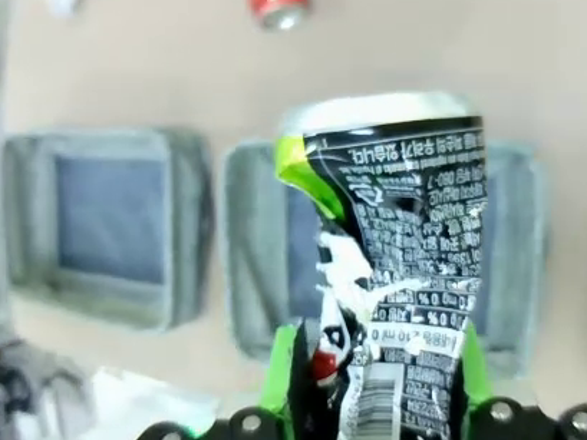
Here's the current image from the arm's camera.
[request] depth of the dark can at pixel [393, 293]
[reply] 0.111 m.
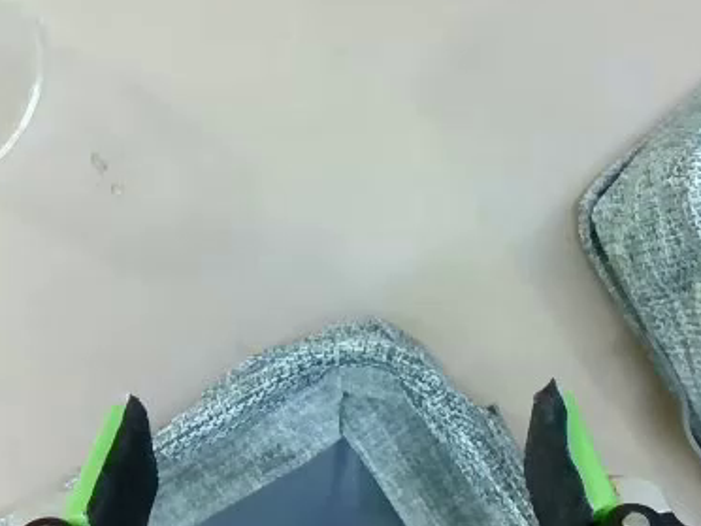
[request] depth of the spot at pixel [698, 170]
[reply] 0.145 m.
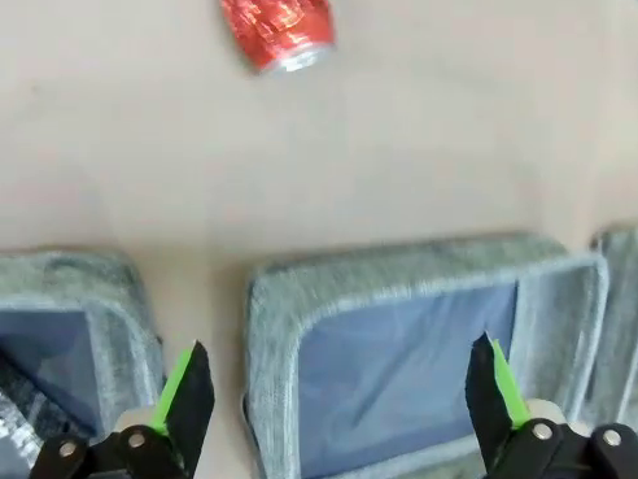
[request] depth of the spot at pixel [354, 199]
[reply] 0.333 m.
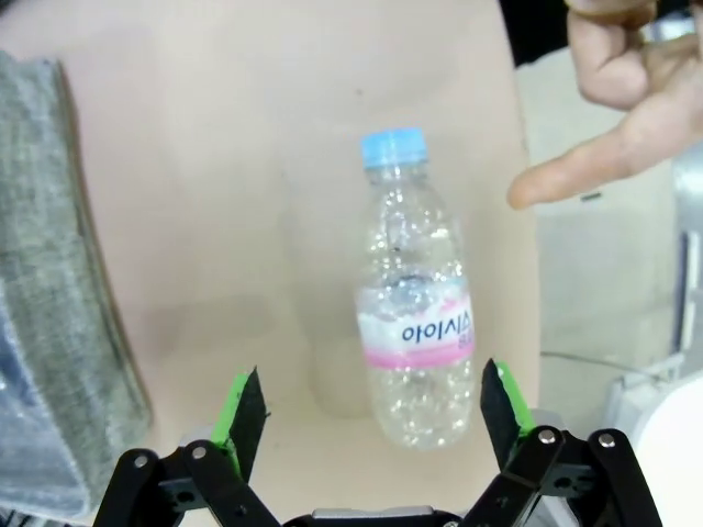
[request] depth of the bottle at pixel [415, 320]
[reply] 0.184 m.
